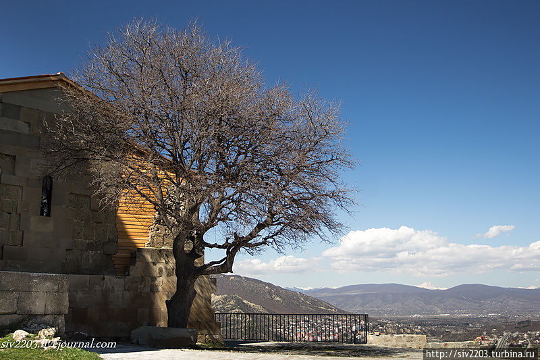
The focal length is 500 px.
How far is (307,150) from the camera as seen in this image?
16.8 metres

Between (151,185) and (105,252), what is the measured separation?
4.86 m

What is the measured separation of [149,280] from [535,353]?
12877mm

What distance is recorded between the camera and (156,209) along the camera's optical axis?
16156mm

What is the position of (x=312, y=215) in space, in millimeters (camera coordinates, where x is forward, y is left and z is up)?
(15898, -1356, -1132)

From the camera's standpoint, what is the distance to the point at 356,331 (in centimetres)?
2227

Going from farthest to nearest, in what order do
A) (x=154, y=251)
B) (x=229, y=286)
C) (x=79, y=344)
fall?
(x=229, y=286), (x=154, y=251), (x=79, y=344)

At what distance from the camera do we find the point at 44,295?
11359 mm

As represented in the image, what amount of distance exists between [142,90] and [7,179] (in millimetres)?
6057

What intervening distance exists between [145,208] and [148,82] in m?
6.41

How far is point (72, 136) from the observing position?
654 inches

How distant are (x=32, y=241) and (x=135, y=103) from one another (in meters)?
6.38

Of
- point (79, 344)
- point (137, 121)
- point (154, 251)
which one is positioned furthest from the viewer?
point (154, 251)

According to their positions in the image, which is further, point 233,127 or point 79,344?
point 233,127

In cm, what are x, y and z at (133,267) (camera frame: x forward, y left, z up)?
(1889, 511, -330)

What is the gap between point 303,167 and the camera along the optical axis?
1634cm

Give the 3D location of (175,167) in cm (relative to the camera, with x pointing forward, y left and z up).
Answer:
(1619, 303, 39)

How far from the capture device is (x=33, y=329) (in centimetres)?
1083

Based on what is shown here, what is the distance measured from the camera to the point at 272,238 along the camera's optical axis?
1672 centimetres

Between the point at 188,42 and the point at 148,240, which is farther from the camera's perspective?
the point at 148,240

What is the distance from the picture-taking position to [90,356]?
10109 mm

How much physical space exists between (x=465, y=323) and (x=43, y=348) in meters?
55.5

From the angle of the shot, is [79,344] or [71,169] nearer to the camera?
[79,344]
